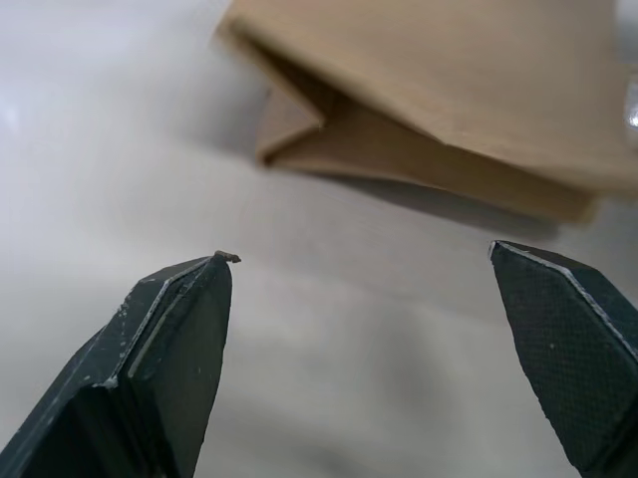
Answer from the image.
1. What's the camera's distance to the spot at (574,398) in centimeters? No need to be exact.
Approx. 7 centimeters.
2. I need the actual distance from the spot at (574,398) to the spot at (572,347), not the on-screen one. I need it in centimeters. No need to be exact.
Approx. 1 centimeter.
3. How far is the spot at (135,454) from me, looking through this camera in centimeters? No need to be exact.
Approx. 6 centimeters.
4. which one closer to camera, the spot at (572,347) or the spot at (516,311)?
The spot at (572,347).
